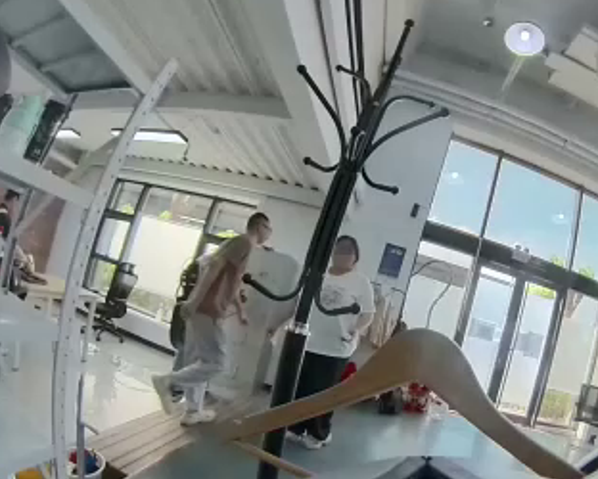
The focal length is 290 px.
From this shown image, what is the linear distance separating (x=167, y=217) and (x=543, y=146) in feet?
21.472

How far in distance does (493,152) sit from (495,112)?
71.0cm

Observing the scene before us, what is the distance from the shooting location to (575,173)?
352.8 centimetres

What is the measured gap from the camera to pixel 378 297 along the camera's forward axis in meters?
3.550

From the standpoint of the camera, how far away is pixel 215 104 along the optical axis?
10.039 feet

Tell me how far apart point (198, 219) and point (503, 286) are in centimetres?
515.1

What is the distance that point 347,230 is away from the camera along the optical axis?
4174mm

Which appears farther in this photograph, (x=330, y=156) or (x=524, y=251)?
(x=524, y=251)

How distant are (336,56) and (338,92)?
0.387 metres

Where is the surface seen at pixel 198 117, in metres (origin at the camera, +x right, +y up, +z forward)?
(-1.228, 1.429, 3.651)

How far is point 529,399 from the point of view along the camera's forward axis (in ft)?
9.755

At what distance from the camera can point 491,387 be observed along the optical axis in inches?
127.19

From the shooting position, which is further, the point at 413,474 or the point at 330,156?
the point at 330,156

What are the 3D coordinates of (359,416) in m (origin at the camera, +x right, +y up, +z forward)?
(0.526, -1.871, 2.693)

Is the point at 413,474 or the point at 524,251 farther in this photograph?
the point at 524,251

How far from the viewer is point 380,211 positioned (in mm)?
4134

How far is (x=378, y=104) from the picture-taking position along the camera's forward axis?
2.377 feet

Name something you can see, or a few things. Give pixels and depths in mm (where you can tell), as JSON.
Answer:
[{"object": "rack", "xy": [319, 269], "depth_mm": 644}, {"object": "hanger", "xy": [418, 368]}]
